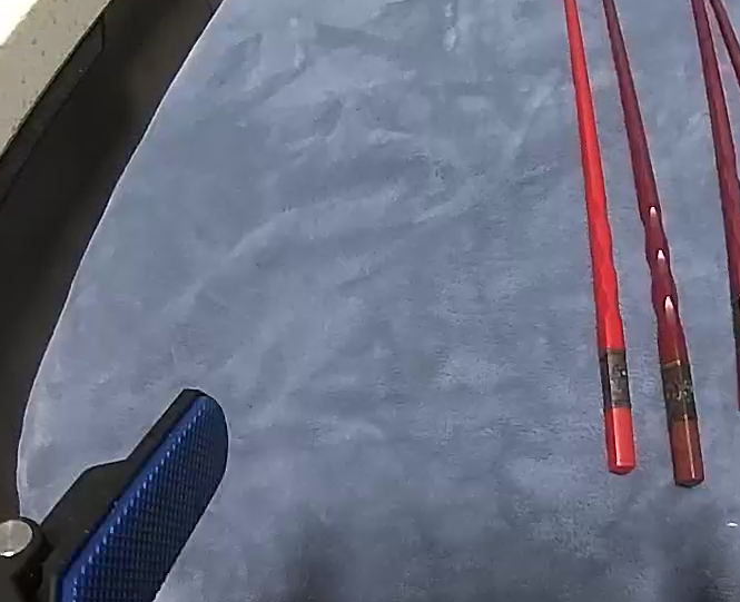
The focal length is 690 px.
### What's the z-distance of pixel (358, 171) from the camera?
Approx. 278 mm

### Who is nearer to the camera, pixel (91, 19) or pixel (126, 378)?
Pixel (126, 378)

### i need the depth for pixel (414, 559)
Approx. 204 mm

### Work out how far pixel (255, 19) is from the camera's viewpoint.
Approx. 351 mm

### Which is the more faraway one, pixel (666, 17) or pixel (393, 559)?
Pixel (666, 17)

### What distance separates pixel (358, 171) from pixel (393, 559)?
Approx. 153 mm

